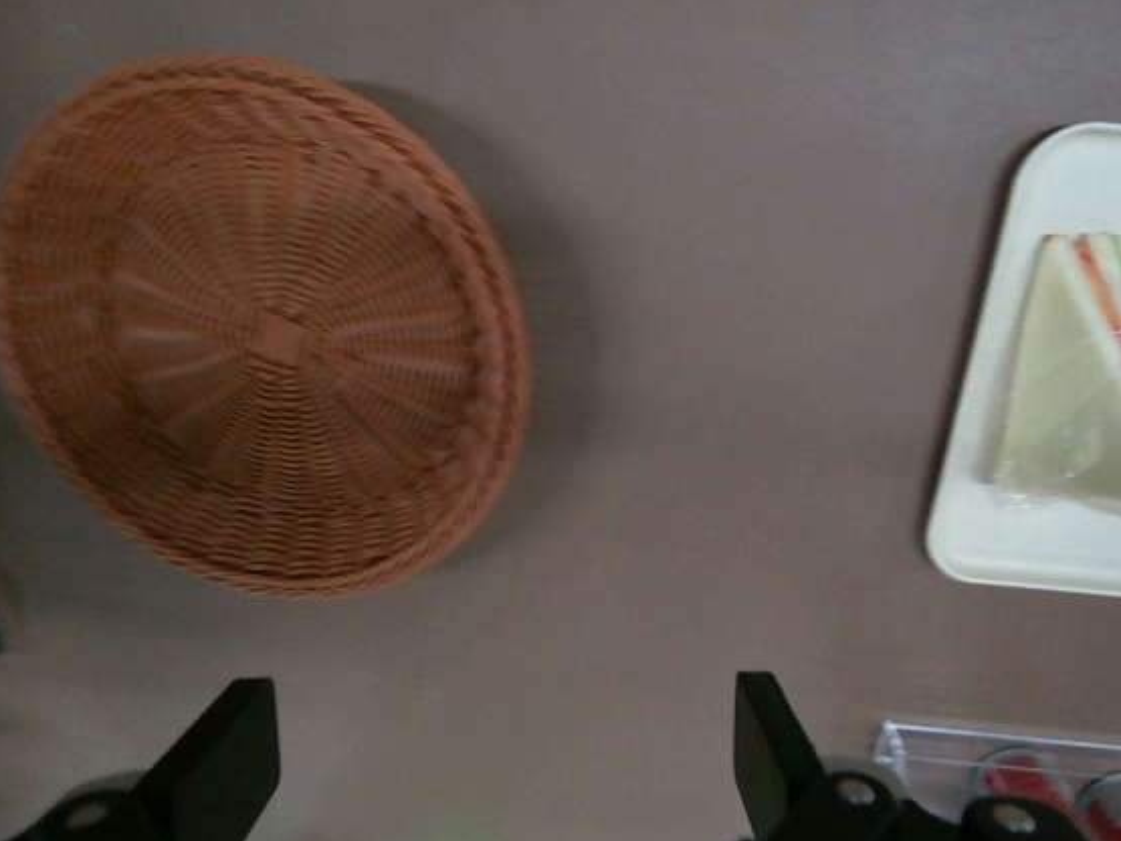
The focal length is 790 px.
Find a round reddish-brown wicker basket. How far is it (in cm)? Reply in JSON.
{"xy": [255, 322], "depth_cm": 44.3}
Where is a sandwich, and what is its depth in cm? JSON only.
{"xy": [1111, 372], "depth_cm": 43.1}
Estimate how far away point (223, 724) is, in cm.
12.4
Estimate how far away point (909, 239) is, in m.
0.42
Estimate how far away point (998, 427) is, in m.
0.45
